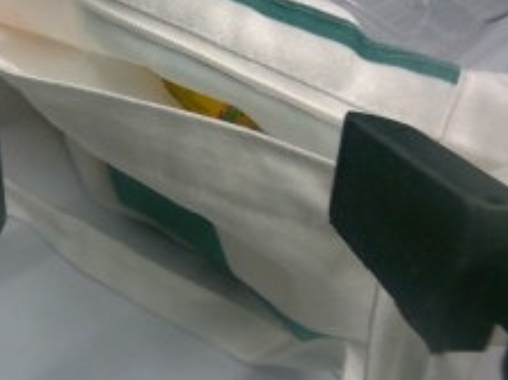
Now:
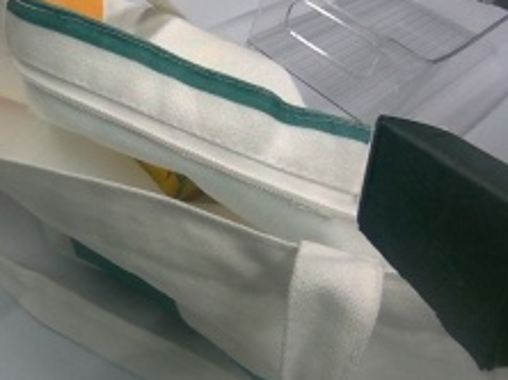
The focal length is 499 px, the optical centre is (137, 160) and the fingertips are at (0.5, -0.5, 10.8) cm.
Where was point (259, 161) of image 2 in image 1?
[339, 98]
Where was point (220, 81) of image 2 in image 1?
[301, 12]
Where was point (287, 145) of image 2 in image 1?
[369, 82]
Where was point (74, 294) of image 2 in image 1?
[115, 241]
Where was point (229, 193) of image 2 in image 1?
[305, 132]
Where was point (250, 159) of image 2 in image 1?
[330, 95]
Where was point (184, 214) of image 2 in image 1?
[265, 146]
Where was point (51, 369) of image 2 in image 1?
[90, 316]
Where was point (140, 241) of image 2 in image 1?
[212, 177]
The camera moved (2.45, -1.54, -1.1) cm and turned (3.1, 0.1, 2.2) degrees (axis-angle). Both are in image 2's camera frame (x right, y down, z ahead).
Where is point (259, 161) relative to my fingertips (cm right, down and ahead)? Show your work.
In image 1: (339, 98)
Lens distortion: small
With the camera's turn undone = (339, 98) rotated by (-3.1, -0.1, -2.2) degrees = (335, 118)
Disparity in x = 335 - 259 = 76 px
Pixels from centre = 335 - 137 = 198 px
Depth = (focal length × move right - pixels from centre × move ahead) / disparity = (499 × 2.45 - 198 × (-1.1)) / 76 = (1222.55 - (-217.8)) / 76 = 1440.35 / 76 = 19.0 cm
Right of the camera = (x - centre x) × depth / focal length = (259 - 137) × 19.0 / 499 = 4.6 cm
Down from the camera = (y - centre y) × depth / focal length = (161 - 160) × 19.0 / 499 = 0.0 cm
From the fingertips = (right, down, depth) - fingertips = (4.6, 0.0, 19.0) - (0.5, -0.5, 10.8) = (4.1, 0.5, 8.2) cm
Is that point where the fingertips would close? no
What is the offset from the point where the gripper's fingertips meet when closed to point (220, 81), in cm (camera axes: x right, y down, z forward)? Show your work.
In image 1: (301, 12)
Lens distortion: small
With the camera's turn undone = (301, 12) rotated by (-3.1, -0.1, -2.2) degrees = (292, 35)
Disparity in x = 292 - 220 = 72 px
Pixels from centre = 292 - 137 = 155 px
Depth = (focal length × move right - pixels from centre × move ahead) / disparity = (499 × 2.45 - 155 × (-1.1)) / 72 = (1222.55 - (-170.5)) / 72 = 1393.05 / 72 = 19.3 cm
Right of the camera = (x - centre x) × depth / focal length = (220 - 137) × 19.3 / 499 = 3.2 cm
Down from the camera = (y - centre y) × depth / focal length = (81 - 160) × 19.3 / 499 = -3.1 cm
From the fingertips = (right, down, depth) - fingertips = (3.2, -3.1, 19.3) - (0.5, -0.5, 10.8) = (2.7, -2.6, 8.5) cm
Is that point where the fingertips would close? no
